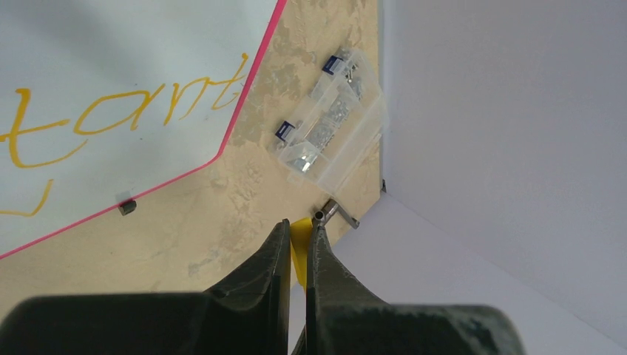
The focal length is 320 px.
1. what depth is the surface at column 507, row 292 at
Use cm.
74.8
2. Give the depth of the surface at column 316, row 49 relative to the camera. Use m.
0.440
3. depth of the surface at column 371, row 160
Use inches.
29.7
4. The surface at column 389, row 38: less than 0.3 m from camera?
No.
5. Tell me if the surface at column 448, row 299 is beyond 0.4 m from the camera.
Yes.
